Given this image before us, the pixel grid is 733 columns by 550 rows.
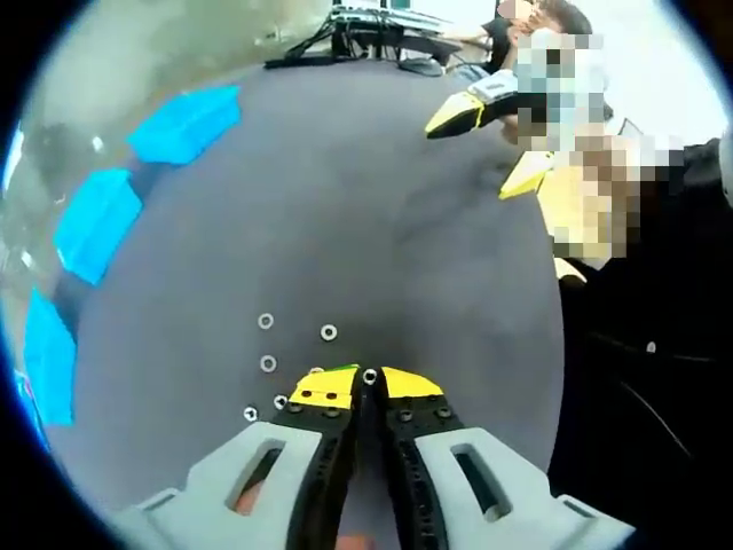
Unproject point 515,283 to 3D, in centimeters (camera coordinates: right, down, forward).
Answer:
(10.6, 1.3, 16.0)

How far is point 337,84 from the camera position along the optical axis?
0.327 metres

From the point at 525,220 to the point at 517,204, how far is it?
0.020 meters

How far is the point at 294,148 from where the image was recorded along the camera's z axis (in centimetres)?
21.9

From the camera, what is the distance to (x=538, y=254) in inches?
6.95

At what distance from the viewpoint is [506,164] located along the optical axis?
0.791 feet

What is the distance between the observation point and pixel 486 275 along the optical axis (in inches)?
6.35

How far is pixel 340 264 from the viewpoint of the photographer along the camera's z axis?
0.157 metres

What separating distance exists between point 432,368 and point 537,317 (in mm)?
92

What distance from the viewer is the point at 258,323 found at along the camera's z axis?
13.2 cm

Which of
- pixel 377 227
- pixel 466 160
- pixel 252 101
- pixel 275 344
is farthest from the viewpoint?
pixel 252 101

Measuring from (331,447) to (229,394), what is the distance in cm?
9.1

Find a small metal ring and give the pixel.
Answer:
(370, 375)

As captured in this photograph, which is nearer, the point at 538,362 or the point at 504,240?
the point at 538,362

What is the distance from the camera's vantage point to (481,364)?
130 mm

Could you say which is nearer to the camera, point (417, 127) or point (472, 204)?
point (472, 204)

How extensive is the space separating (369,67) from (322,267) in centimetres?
50.4

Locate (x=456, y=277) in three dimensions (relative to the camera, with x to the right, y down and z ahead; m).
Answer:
(0.055, 0.008, 0.158)

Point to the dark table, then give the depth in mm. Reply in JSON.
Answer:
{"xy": [378, 206], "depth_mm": 184}
